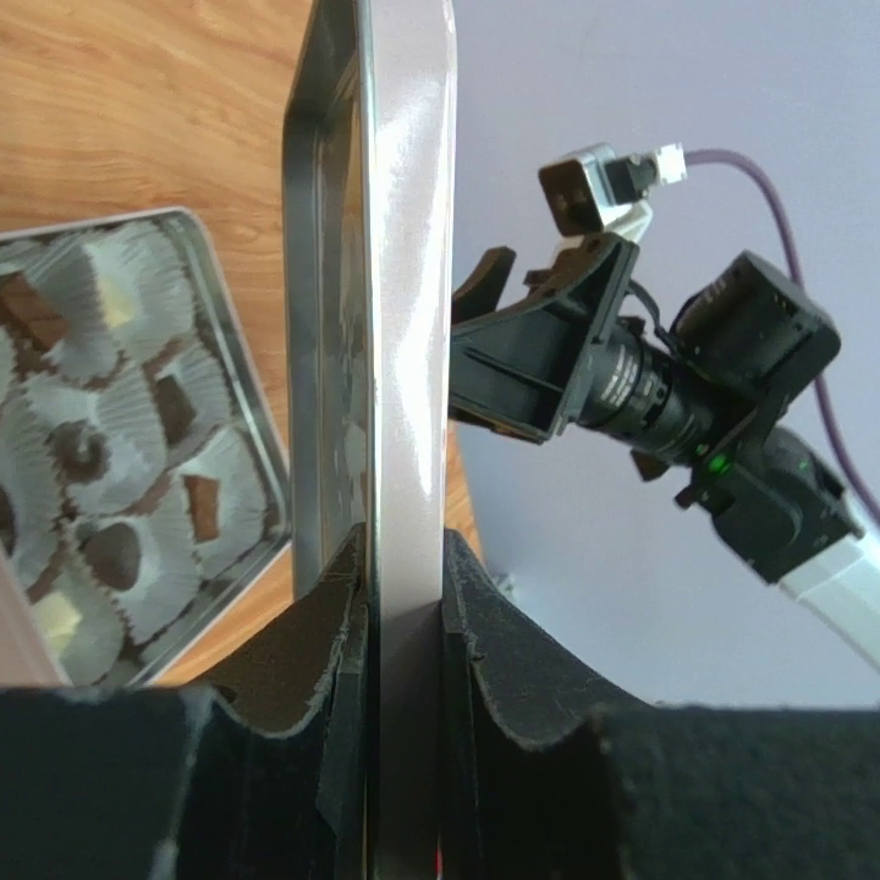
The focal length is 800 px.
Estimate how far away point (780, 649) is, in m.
0.824
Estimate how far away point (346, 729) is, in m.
0.081
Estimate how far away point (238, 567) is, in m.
0.426
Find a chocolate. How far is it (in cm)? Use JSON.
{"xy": [109, 548], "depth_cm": 35.3}
